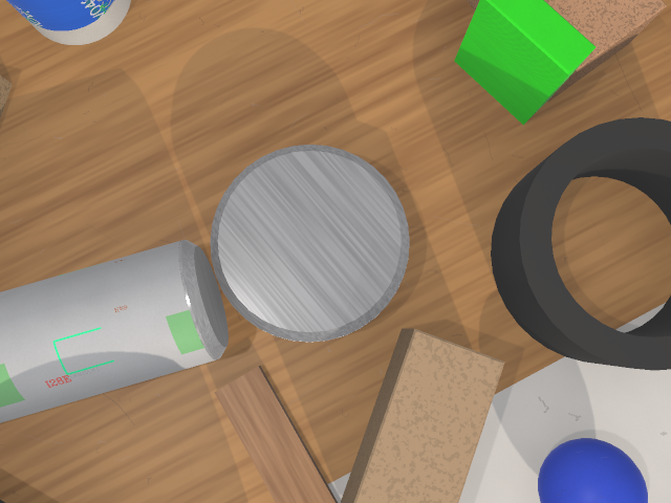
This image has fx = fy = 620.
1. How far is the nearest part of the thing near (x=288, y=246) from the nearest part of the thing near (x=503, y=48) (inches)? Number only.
3
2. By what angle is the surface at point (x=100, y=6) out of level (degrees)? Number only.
90
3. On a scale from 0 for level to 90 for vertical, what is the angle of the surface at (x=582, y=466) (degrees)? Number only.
48
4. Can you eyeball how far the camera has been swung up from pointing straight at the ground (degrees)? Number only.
7
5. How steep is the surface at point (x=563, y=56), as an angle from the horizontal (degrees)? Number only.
0
